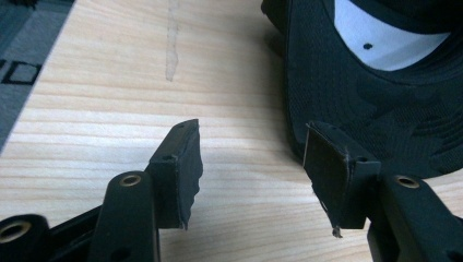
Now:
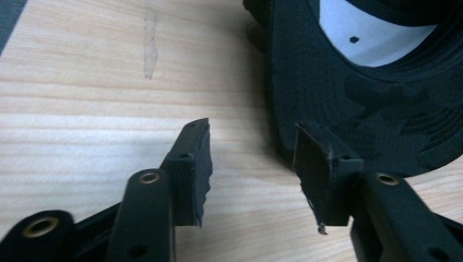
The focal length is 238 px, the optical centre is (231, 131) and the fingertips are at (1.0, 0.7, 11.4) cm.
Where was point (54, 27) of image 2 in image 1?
[90, 37]
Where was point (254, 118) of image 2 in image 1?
[269, 118]
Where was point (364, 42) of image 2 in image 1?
[377, 48]
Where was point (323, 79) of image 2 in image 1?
[336, 77]
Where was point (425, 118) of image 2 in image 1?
[438, 121]
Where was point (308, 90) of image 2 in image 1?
[321, 87]
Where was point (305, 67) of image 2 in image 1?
[319, 65]
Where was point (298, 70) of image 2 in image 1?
[312, 67]
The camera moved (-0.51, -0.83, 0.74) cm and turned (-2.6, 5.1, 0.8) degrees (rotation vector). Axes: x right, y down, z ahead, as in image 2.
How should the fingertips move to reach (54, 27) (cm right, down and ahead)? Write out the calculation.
Same point in image 1: (90, 37)
Lens distortion: small
Without the rotation = (90, 37) rotated by (2.6, -5.1, -0.8) degrees = (55, 20)
Shift in y = 20 − 27 = -7 px, too small to triangulate
Depth ≈ 15.7 cm
Right of the camera ≈ -11.9 cm
Down from the camera ≈ -6.9 cm
From the fingertips = (right, down, depth) − fingertips = (-11.9, -6.9, 15.7) − (1.0, 0.7, 11.4) = (-12.9, -7.6, 4.3) cm
Between the fingers? no
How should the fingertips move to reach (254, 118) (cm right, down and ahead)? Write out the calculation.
Same point in image 1: (269, 118)
Lens distortion: small
Without the rotation = (269, 118) rotated by (2.6, -5.1, -0.8) degrees = (247, 107)
Shift in y = 107 − 118 = -11 px
Pixels from centre = 107 − 131 = -24 px
Depth = (focal length × move down − pixels from centre × move ahead) / shift = (238 × (-0.83) − (-24) × 0.74) / (-11) = (-197.54 − (-17.76)) / (-11) = -179.78 / (-11) = 16.3 cm
Right of the camera = (x − centre x) × depth / focal length = (254 − 231) × 16.3 / 238 = 1.6 cm
Down from the camera = (y − centre y) × depth / focal length = (118 − 131) × 16.3 / 238 = -0.9 cm
From the fingertips = (right, down, depth) − fingertips = (1.6, -0.9, 16.3) − (1.0, 0.7, 11.4) = (0.6, -1.6, 4.9) cm
Between the fingers? no
